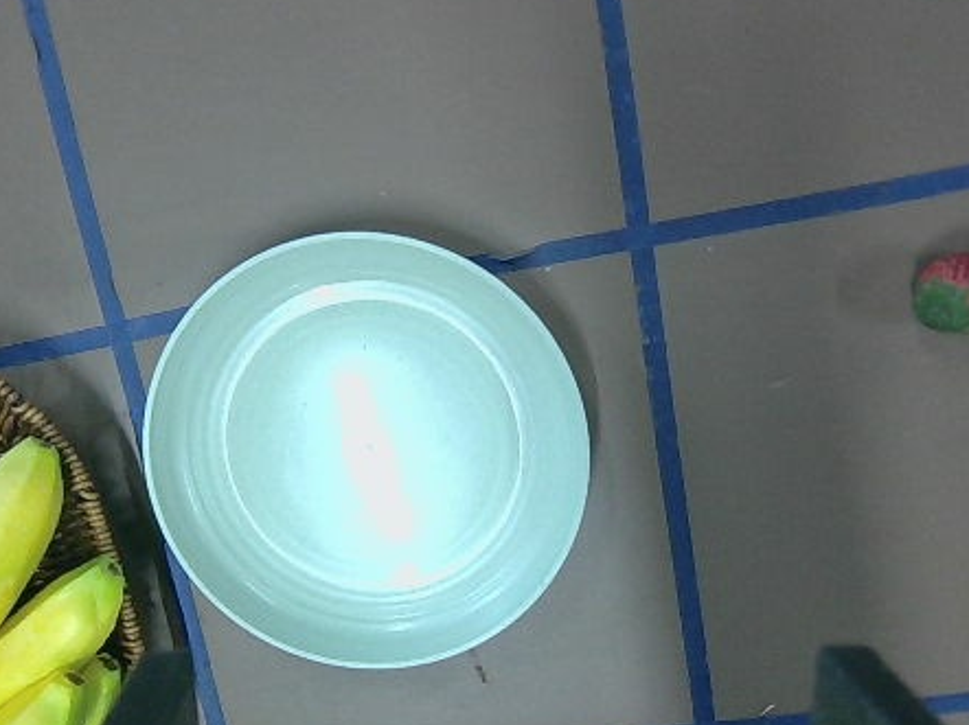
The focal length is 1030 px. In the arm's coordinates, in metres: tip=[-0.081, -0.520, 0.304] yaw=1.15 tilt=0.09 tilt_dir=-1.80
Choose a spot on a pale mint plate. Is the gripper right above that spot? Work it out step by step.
Pale mint plate: pixel (365, 428)
Where the gripper would land: (531, 361)
Gap right in the image ≈ -0.074 m
Gap up in the image ≈ -0.032 m
Image right, in the arm's axes = (cos(yaw), sin(yaw)) = (cos(1.15), sin(1.15)) = (0.408, 0.913)
Image up, in the arm's axes = (-sin(yaw), cos(yaw)) = (-0.913, 0.408)
Move = gap right × image right + gap up × image up = -0.074 × (0.408, 0.913) + (-0.032) × (-0.913, 0.408) = (-0.001, -0.081) m
New position = tip + move = (-0.081, -0.520) + (-0.001, -0.081) = (-0.082, -0.601) m
Length of the move = √((-0.001)² + (-0.081)²) = 0.081 m
Lined up (within 0.02 m)? 0.081 ≥ 0.02, so no
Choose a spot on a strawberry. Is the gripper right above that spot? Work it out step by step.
Strawberry: pixel (961, 290)
Where the gripper would land: (531, 361)
Gap right in the image ≈ 0.166 m
Gap up in the image ≈ 0.030 m
Image right, in the arm's axes = (cos(yaw), sin(yaw)) = (cos(1.15), sin(1.15)) = (0.408, 0.913)
Image up, in the arm's axes = (-sin(yaw), cos(yaw)) = (-0.913, 0.408)
Move = gap right × image right + gap up × image up = 0.166 × (0.408, 0.913) + 0.030 × (-0.913, 0.408) = (0.040, 0.164) m
New position = tip + move = (-0.081, -0.520) + (0.040, 0.164) = (-0.041, -0.356) m
Length of the move = √(0.040² + 0.164²) = 0.169 m
Lined up (within 0.02 m)? 0.169 ≥ 0.02, so no
